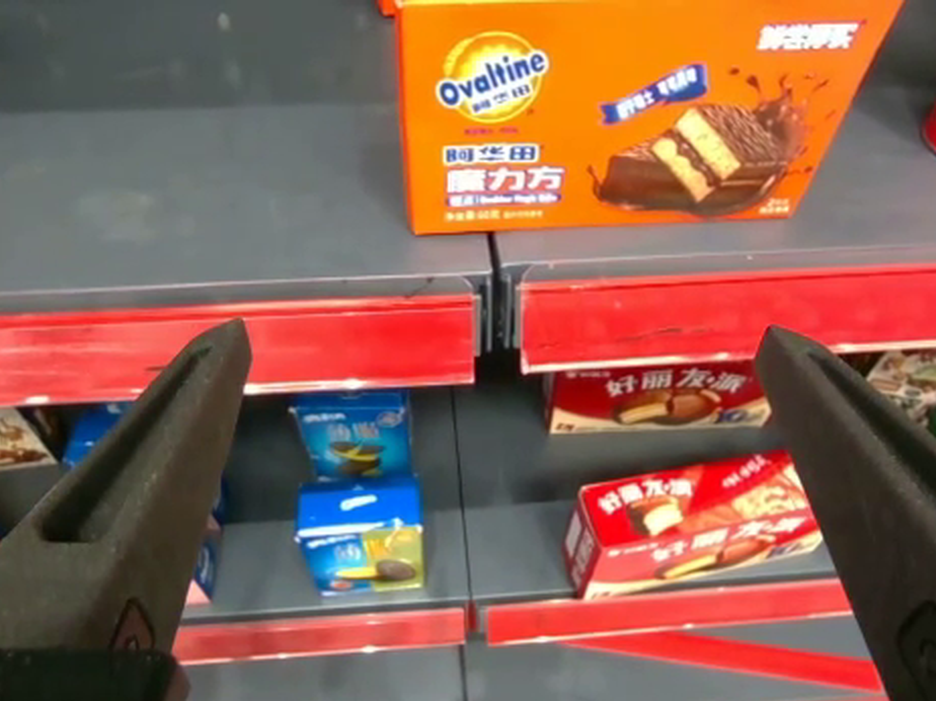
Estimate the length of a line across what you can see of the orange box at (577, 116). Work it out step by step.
Physical span ≈ 17.4 cm
Endpoints: (404, 116), (841, 116)
Apparent span = 841 - 404 = 437 px
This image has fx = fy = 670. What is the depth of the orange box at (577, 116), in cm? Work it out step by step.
Depth = focal length · physical span / apparent span = 670 · 17.4 / 437 = 26.7 cm
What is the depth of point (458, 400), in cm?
68.3
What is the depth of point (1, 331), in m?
0.268
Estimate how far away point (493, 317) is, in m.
0.315
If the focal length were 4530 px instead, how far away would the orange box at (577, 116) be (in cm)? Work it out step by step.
Depth = focal length · physical span / apparent span = 4530 · 17.4 / 437 = 180.4 cm
